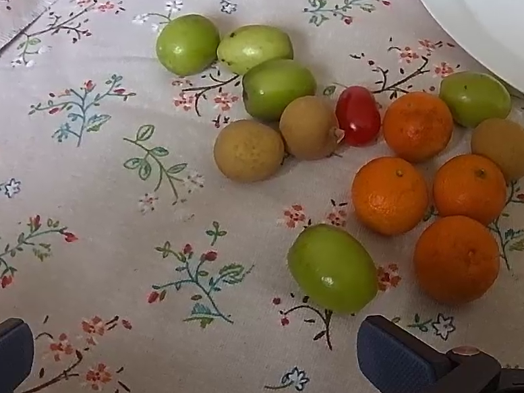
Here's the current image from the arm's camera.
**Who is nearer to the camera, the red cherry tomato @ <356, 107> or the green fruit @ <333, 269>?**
green fruit

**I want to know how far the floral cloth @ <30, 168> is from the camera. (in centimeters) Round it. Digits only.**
24

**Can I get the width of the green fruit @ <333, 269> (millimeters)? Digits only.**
36

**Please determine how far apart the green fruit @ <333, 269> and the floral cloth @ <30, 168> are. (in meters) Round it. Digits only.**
0.16

